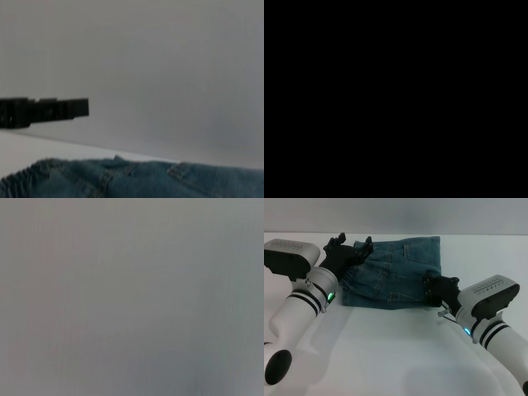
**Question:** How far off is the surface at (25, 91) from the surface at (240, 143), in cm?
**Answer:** Approximately 43.8 cm

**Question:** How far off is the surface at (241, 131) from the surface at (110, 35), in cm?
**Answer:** Approximately 25.3 cm

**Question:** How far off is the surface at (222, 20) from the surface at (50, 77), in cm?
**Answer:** Approximately 34.1 cm

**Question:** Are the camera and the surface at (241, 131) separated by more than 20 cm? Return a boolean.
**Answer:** True

